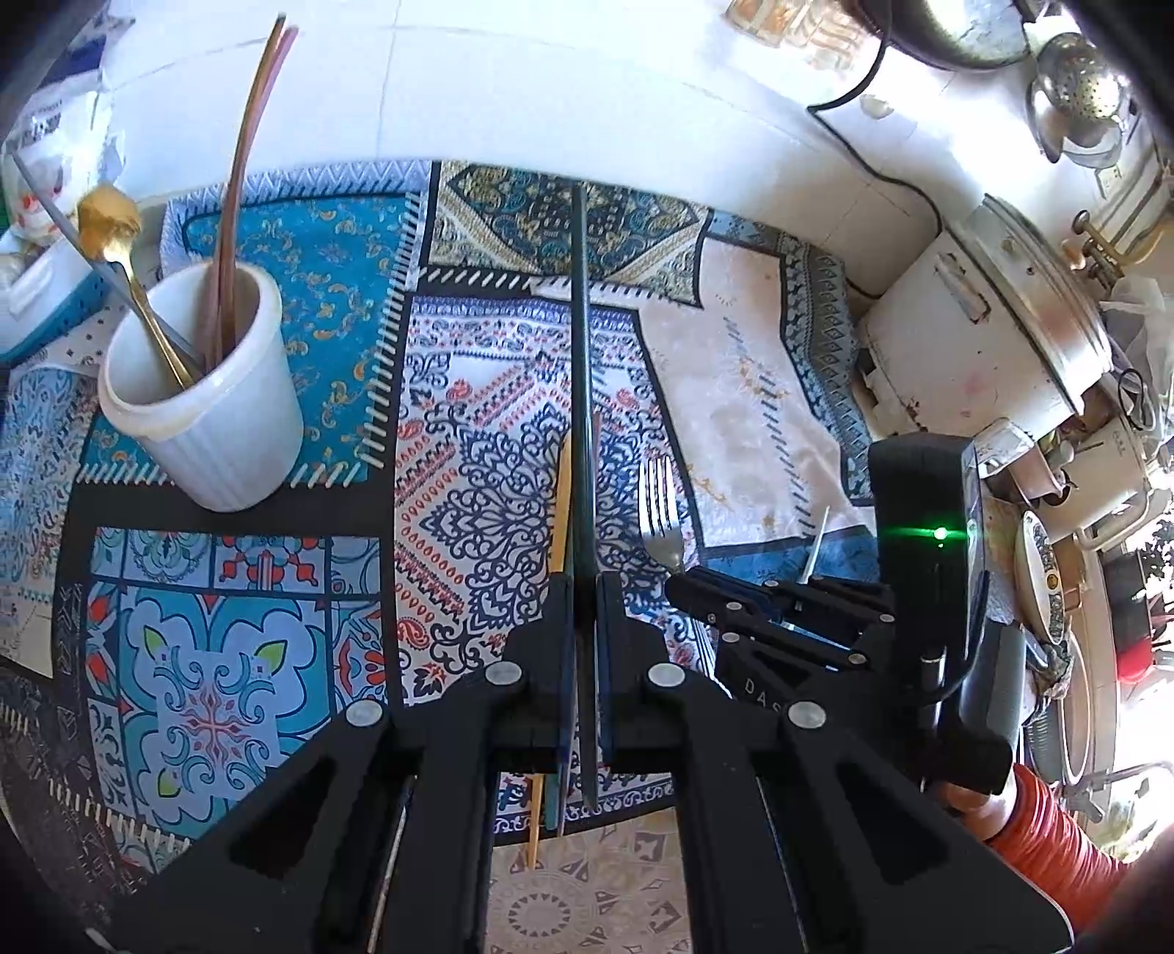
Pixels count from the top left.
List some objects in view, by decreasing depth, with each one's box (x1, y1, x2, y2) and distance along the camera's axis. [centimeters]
brown wooden stick: [547, 434, 572, 575]; 22.4 cm
patchwork tablecloth: [0, 162, 876, 925]; 16.4 cm

